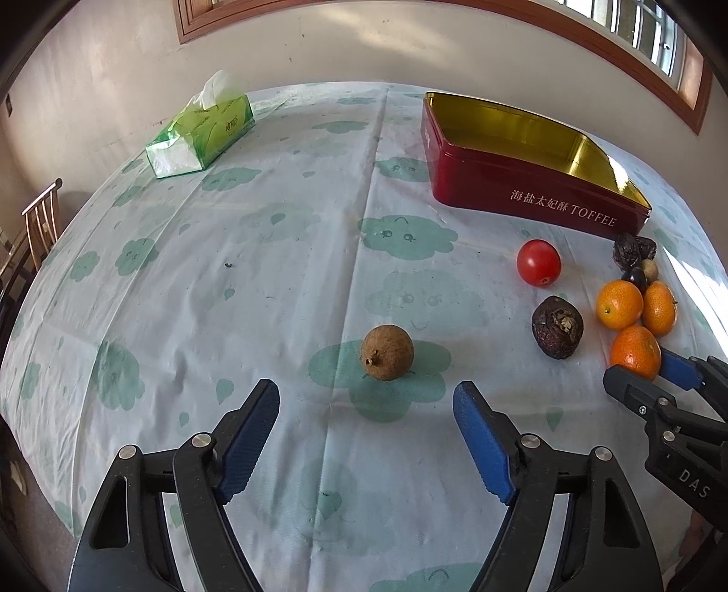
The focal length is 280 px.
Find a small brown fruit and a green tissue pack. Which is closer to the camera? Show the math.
Small brown fruit: pixel (387, 352), depth: about 11.8 cm
Green tissue pack: pixel (200, 132), depth: about 22.9 cm
Compare the depths: 11.8 < 22.9
Answer: small brown fruit
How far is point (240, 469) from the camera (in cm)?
7.1
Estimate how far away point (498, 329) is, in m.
0.146
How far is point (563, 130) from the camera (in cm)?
24.6
